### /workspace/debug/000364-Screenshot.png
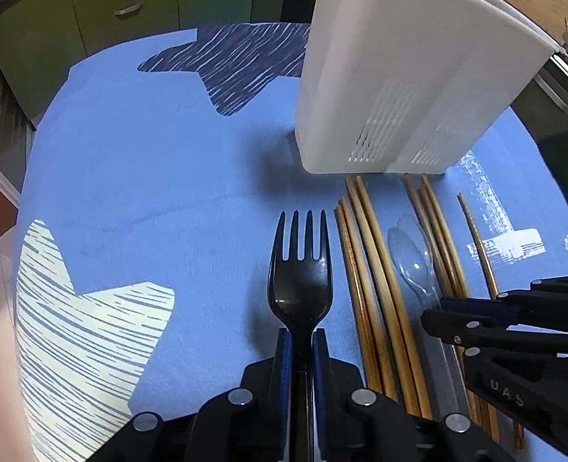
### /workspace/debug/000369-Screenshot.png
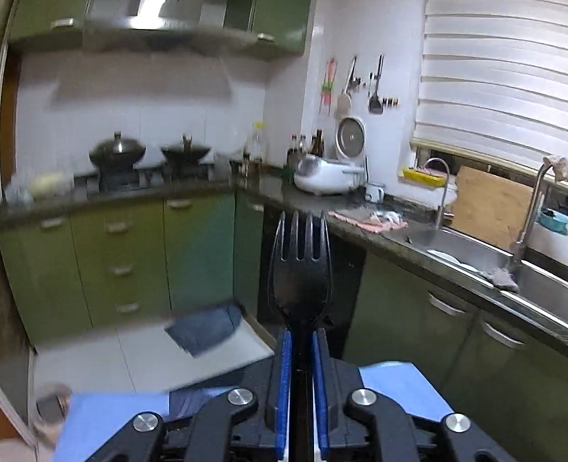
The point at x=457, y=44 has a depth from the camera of 43.1 inches.
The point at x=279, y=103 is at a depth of 78.5 inches.
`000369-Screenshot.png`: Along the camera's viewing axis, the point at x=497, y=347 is 23.0 inches out.
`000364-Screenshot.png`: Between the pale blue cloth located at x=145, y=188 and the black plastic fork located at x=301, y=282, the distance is 5.6 inches.
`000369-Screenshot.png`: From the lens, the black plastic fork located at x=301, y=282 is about 4.9 inches away.
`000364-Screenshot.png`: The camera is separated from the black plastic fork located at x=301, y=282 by 4.9 inches.
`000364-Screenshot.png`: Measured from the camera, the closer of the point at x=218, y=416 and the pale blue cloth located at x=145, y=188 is the point at x=218, y=416.
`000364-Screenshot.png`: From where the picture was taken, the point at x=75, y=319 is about 6.2 inches away.
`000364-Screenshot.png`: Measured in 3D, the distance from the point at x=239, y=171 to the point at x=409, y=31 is 5.8 inches.
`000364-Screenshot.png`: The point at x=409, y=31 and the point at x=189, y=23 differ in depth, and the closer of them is the point at x=409, y=31.
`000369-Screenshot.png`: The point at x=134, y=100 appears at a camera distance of 62.5 inches.
